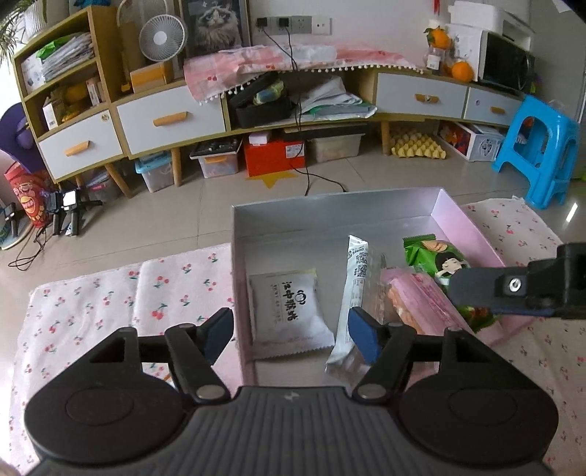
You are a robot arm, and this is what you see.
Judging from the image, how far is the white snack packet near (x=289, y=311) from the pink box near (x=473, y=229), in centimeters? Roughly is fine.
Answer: Straight line: 21 cm.
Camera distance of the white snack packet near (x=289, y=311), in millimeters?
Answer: Looks like 210 mm.
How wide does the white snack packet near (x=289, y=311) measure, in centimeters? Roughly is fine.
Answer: About 5 cm, judging by the image.
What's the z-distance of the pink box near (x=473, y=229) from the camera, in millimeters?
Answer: Depth: 246 mm.
